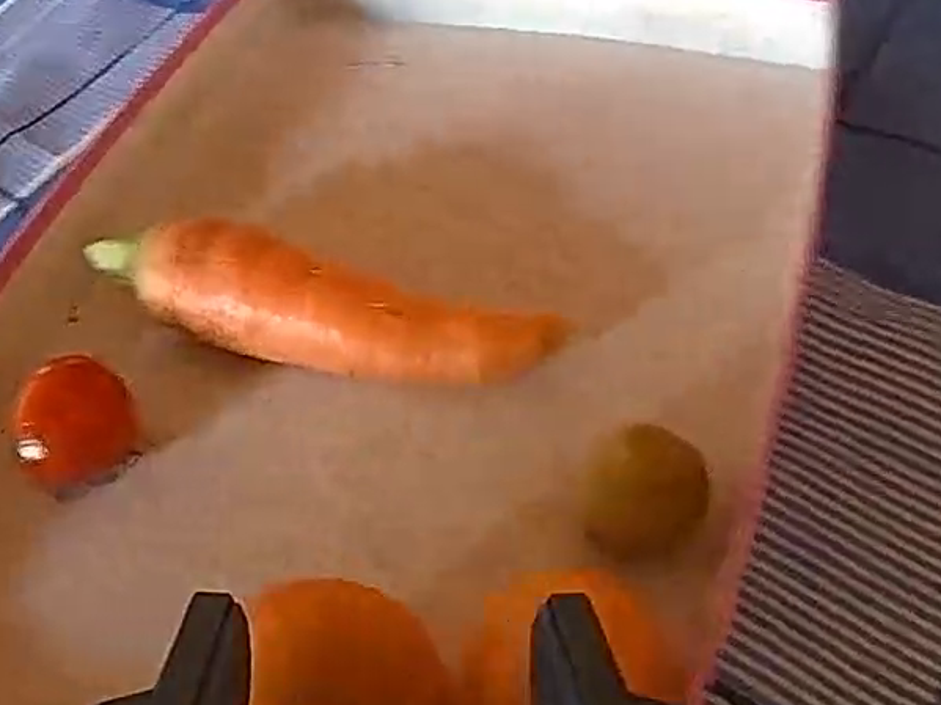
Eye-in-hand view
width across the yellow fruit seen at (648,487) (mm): 23
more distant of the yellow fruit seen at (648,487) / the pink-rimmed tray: pink-rimmed tray
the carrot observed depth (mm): 216
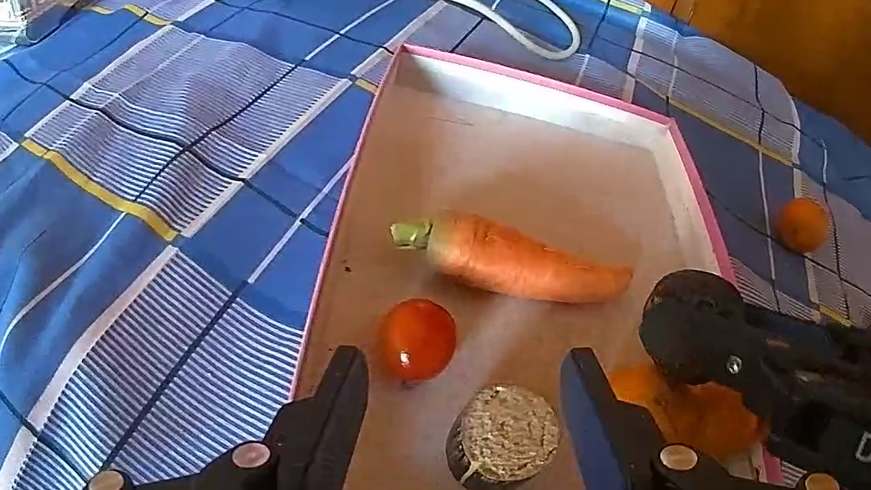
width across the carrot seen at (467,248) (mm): 27
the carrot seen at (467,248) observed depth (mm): 201
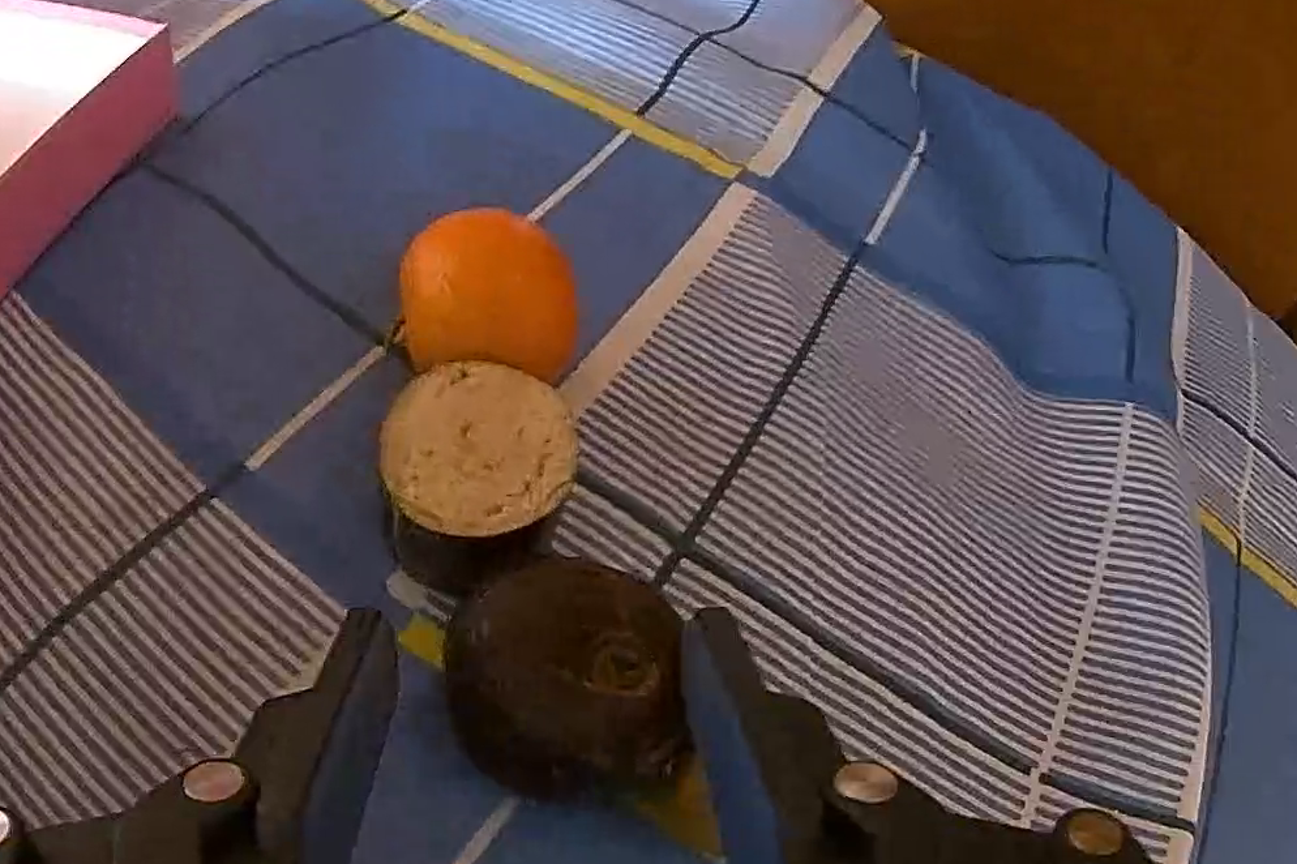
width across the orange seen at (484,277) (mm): 35
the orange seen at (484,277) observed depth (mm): 150
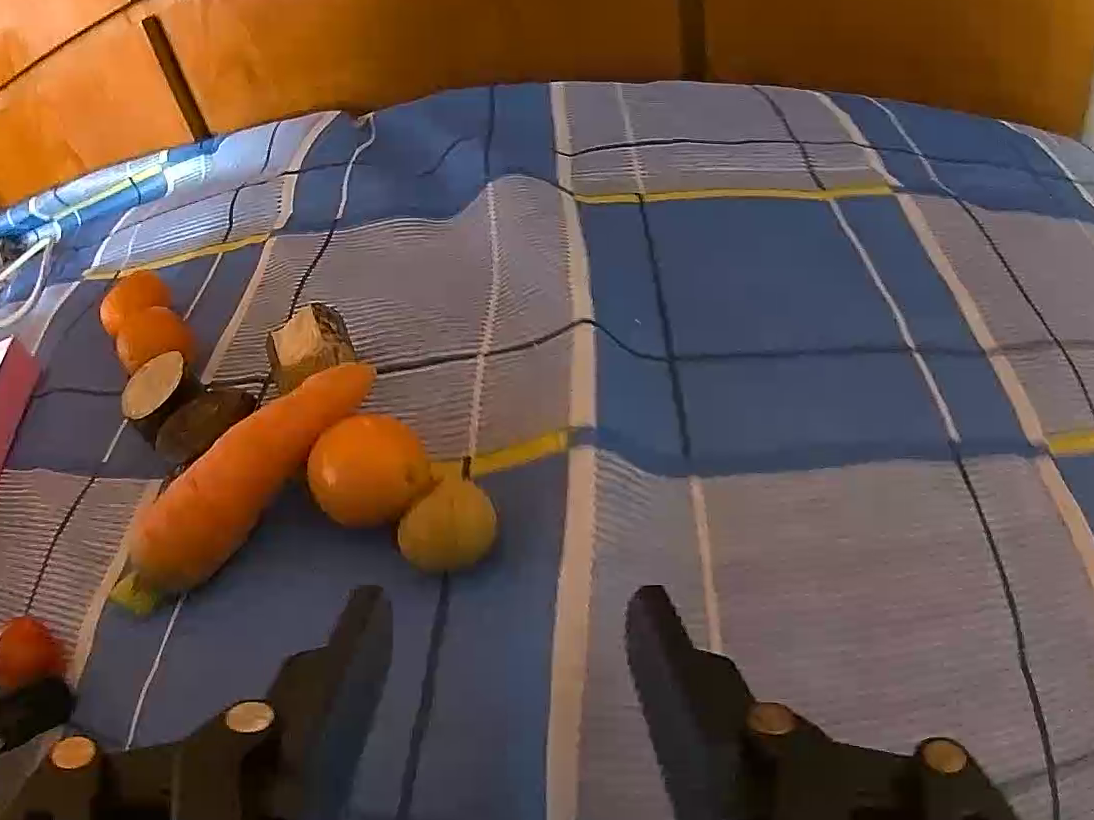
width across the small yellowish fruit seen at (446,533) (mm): 28
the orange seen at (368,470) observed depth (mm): 171
